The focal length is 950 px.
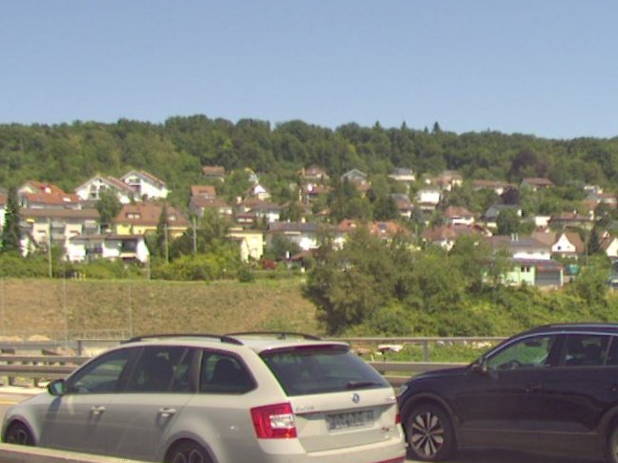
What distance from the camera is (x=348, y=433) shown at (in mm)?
6749

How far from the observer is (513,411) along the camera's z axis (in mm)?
9742

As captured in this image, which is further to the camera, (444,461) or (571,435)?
(571,435)

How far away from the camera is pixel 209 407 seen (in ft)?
24.2

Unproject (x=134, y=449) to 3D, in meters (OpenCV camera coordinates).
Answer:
(-1.44, 1.76, 7.94)

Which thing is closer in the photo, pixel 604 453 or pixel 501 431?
pixel 604 453

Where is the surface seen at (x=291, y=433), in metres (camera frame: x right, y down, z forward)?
(-0.11, 1.41, 6.72)

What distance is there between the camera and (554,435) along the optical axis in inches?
367

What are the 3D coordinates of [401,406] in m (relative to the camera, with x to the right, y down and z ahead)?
(0.71, 1.28, 7.07)

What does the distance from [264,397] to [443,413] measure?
1.54 m

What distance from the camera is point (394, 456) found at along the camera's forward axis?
680 cm

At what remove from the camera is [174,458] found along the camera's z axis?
24.8 feet

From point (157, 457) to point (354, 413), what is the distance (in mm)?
1893

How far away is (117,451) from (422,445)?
107 inches

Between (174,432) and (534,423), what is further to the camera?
(534,423)

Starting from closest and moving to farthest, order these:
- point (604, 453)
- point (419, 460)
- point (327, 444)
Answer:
point (327, 444)
point (419, 460)
point (604, 453)

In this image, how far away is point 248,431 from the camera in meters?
7.00

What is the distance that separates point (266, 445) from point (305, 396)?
462 mm

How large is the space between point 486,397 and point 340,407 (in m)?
3.71

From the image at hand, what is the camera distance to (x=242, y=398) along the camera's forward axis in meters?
7.18

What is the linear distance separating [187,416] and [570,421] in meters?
4.01

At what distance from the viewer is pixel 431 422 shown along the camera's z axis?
7337mm

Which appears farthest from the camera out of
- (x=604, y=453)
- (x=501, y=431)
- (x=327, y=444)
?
(x=501, y=431)
